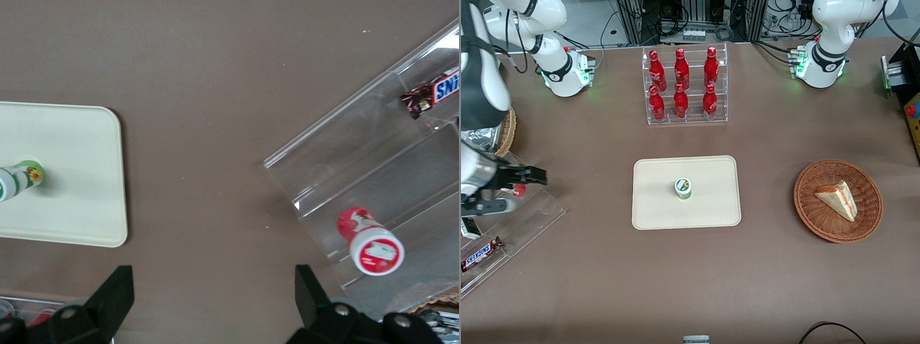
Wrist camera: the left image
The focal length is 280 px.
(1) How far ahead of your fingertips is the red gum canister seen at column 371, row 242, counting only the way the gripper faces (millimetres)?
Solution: 150 millimetres
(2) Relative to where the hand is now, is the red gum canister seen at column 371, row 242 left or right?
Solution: right
